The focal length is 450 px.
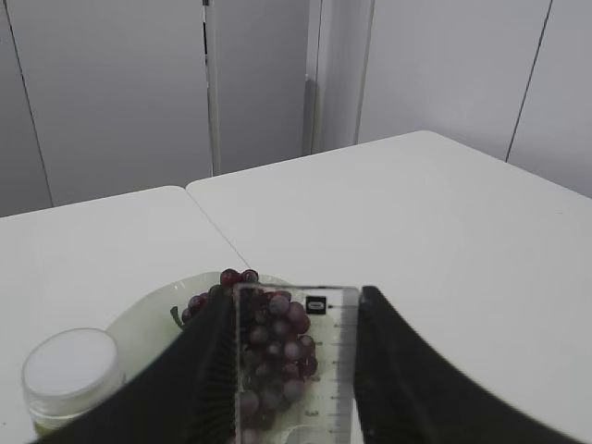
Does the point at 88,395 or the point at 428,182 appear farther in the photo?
the point at 428,182

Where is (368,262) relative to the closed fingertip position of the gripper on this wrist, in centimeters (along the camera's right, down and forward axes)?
(9.6, 5.3, 49.3)

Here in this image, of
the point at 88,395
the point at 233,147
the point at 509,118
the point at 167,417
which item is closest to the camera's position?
the point at 167,417

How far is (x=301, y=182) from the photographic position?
83.2 cm

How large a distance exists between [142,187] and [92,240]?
0.622 meters

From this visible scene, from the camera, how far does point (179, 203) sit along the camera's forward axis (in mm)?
748

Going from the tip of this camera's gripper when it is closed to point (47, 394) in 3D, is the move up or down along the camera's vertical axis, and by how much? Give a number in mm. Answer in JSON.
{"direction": "down", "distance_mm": 50}

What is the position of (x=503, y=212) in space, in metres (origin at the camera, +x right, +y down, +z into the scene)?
(0.338, 0.013, 0.752)

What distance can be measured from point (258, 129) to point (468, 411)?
4.357 feet

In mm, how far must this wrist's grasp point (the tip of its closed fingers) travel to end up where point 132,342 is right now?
355

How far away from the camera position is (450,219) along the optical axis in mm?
725

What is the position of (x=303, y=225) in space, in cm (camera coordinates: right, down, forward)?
(0.9, 3.2, 69.8)

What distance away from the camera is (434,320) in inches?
20.45

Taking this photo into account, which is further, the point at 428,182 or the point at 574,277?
the point at 428,182

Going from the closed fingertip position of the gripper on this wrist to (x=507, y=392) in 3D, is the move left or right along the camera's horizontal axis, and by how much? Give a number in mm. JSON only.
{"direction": "right", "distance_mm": 199}

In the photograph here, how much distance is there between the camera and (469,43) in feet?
3.338

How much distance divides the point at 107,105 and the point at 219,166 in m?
0.337

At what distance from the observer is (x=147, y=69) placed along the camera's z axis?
1110 mm

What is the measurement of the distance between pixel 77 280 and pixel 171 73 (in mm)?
711

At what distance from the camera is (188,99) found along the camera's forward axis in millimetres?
1179

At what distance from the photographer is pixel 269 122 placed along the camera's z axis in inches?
54.38

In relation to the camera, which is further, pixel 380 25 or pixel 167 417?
pixel 380 25

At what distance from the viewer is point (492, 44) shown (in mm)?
975

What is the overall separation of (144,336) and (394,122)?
98.9cm

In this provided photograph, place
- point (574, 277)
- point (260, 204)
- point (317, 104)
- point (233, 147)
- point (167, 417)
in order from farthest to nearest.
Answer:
point (317, 104), point (233, 147), point (260, 204), point (574, 277), point (167, 417)

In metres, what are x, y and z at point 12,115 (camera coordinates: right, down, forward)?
(-0.672, -0.210, 1.076)

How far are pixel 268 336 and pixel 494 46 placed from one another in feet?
3.374
